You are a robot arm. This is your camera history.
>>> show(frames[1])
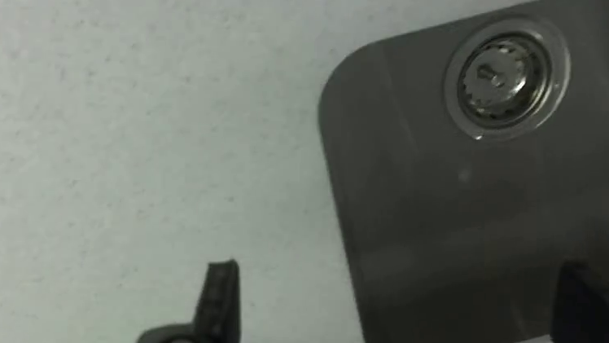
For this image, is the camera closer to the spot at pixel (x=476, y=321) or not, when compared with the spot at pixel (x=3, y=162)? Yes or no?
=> No.
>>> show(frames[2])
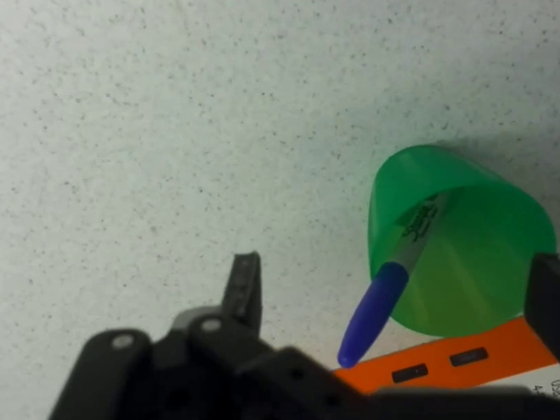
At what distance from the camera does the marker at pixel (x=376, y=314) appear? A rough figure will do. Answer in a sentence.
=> The image puts the marker at pixel (x=376, y=314) at a depth of 8 inches.
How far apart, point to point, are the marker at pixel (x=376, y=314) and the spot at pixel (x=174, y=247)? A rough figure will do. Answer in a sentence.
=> The distance from the marker at pixel (x=376, y=314) to the spot at pixel (x=174, y=247) is 6 inches.
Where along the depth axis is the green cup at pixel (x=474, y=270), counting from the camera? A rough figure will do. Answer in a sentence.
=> The green cup at pixel (x=474, y=270) lies at roughly 10 inches from the camera.
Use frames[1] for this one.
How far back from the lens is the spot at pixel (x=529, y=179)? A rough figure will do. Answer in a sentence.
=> The range from the camera to the spot at pixel (x=529, y=179) is 18 inches.
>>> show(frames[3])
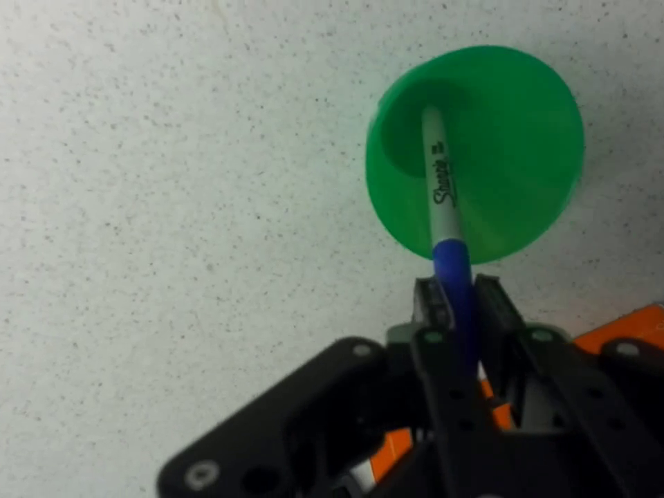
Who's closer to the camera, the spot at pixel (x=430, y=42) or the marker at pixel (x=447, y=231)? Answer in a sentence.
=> Of the two, the spot at pixel (x=430, y=42) and the marker at pixel (x=447, y=231), the one nearest the camera is the marker at pixel (x=447, y=231).
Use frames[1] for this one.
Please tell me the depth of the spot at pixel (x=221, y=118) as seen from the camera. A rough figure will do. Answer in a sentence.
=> The scene depth at the spot at pixel (x=221, y=118) is 14 inches.
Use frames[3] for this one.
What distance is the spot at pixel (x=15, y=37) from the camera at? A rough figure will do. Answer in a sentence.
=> Relative to the camera, the spot at pixel (x=15, y=37) sits at a depth of 9 inches.
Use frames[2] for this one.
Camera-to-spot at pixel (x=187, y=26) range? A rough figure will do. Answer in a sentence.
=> From the look of it, the spot at pixel (x=187, y=26) is 10 inches from the camera.
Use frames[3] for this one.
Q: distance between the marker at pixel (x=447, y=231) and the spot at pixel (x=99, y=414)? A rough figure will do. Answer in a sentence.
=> The real-world distance between the marker at pixel (x=447, y=231) and the spot at pixel (x=99, y=414) is approximately 9 inches.
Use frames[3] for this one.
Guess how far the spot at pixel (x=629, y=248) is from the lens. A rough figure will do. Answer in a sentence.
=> The image puts the spot at pixel (x=629, y=248) at a depth of 11 inches.
